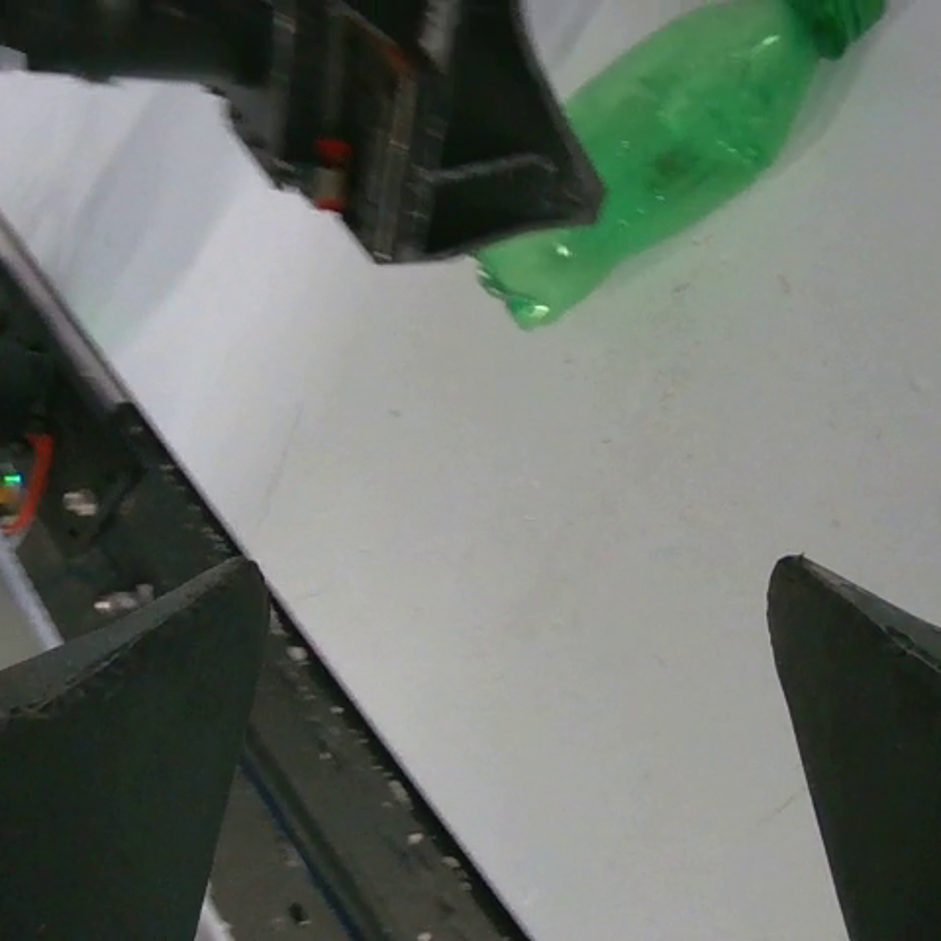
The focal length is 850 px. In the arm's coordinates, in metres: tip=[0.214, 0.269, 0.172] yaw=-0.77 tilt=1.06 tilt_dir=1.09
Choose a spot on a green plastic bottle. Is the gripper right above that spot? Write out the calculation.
Green plastic bottle: pixel (681, 116)
Going straight down, the gripper lands at: (739, 566)
Gap right in the image ≈ -0.007 m
Gap up in the image ≈ 0.155 m
Image right, in the arm's axes = (cos(yaw), sin(yaw)) = (cos(-0.77), sin(-0.77)) = (0.718, -0.696)
Image up, in the arm's axes = (-sin(yaw), cos(yaw)) = (0.696, 0.718)
Move = gap right * image right + gap up * image up = -0.007 * (0.718, -0.696) + 0.155 * (0.696, 0.718) = (0.103, 0.116) m
Target = tip + move = (0.214, 0.269) + (0.103, 0.116) = (0.317, 0.385) m
Distance to move = sqrt(0.103^2 + 0.116^2) = 0.155 m
Lined up (within 0.02 m)? 0.155 >= 0.02, so no
